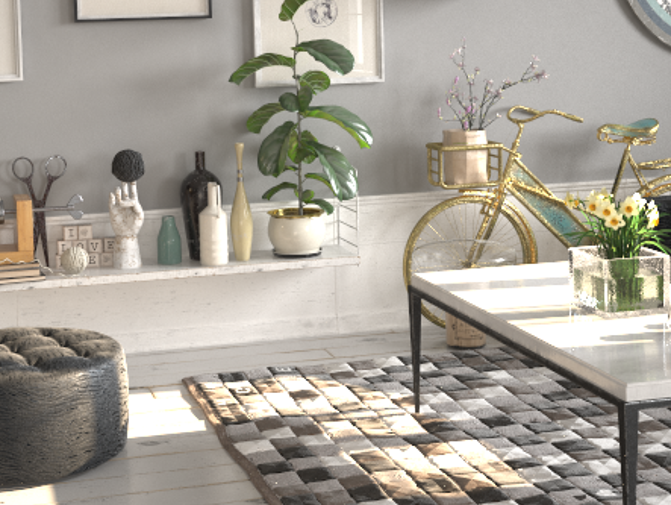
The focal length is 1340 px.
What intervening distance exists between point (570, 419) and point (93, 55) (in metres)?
2.38

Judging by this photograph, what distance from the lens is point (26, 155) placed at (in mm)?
5434

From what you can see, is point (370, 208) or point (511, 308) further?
point (370, 208)

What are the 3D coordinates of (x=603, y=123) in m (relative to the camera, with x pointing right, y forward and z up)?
(1.22, 6.20, 0.59)

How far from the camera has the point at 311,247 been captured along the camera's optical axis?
5585mm

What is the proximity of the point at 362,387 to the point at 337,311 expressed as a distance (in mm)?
930

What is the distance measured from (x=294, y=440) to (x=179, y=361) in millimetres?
1194

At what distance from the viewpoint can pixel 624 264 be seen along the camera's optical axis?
3.92 meters

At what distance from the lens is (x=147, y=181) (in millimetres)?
5605

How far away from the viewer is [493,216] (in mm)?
5850

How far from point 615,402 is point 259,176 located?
106 inches

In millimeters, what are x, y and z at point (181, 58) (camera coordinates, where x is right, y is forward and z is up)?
(-648, 5556, 811)

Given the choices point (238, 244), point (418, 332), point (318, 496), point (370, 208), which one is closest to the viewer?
point (318, 496)

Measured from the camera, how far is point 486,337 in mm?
5852

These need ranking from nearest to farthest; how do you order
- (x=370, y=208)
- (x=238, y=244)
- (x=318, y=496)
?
(x=318, y=496), (x=238, y=244), (x=370, y=208)

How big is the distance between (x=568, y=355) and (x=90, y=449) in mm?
1531

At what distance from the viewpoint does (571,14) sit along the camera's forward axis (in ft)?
19.9

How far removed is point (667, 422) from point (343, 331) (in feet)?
5.64

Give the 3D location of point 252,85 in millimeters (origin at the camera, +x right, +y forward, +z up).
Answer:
(-354, 5672, 708)

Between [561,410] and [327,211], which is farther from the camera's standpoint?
[327,211]

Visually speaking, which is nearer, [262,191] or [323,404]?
[323,404]

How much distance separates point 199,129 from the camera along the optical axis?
18.5 ft

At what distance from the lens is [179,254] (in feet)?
18.1
